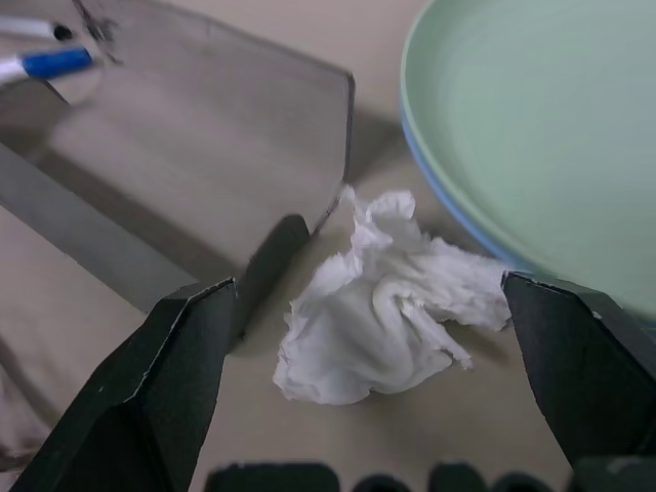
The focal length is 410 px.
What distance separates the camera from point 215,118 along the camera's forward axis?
0.615 feet

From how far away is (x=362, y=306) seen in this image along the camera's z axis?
0.391 ft

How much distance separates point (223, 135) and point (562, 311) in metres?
0.15

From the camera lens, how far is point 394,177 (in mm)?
158

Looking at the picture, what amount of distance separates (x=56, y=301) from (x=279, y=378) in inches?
3.73

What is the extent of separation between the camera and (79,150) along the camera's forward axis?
19.1 centimetres

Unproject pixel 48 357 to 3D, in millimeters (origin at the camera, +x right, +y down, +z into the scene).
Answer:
(-98, 40, 142)

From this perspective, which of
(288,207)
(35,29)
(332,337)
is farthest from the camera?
(35,29)

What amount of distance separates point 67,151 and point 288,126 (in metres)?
0.11

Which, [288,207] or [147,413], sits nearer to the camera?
[147,413]

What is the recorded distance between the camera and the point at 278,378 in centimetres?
12.4

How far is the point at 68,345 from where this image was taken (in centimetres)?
14.3

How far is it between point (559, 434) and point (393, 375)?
0.05 metres

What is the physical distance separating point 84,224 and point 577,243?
0.533ft

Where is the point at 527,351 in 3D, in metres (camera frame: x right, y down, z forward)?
(0.046, 0.024, 0.091)

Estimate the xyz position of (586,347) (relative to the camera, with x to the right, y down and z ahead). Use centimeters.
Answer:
(4.6, 1.8, 7.0)

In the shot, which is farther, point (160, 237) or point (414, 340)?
point (160, 237)

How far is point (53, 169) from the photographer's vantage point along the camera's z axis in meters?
0.19

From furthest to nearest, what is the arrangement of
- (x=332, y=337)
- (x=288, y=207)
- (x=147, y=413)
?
(x=288, y=207) > (x=332, y=337) > (x=147, y=413)

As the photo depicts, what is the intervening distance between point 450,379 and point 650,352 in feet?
0.22

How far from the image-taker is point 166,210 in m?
0.17

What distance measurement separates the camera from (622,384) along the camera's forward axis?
0.06 metres

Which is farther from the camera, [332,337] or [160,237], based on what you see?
[160,237]
